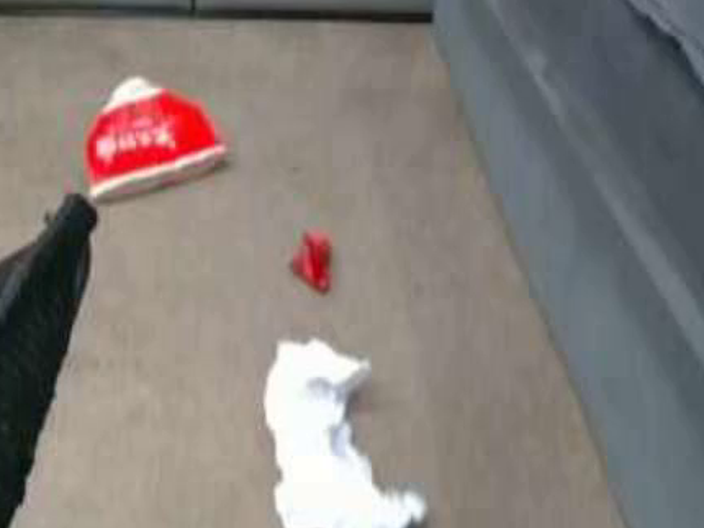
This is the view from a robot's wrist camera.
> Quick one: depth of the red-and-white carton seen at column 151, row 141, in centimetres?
The camera is 93.9 centimetres from the red-and-white carton seen at column 151, row 141.
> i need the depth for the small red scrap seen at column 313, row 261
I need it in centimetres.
It's about 83.2 centimetres away.
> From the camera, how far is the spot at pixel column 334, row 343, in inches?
The camera is 30.1 inches from the spot at pixel column 334, row 343.
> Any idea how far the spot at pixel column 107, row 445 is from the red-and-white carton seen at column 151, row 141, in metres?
Around 0.355 metres.
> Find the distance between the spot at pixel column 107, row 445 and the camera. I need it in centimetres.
The depth is 66.0 centimetres.
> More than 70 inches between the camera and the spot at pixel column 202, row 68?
no
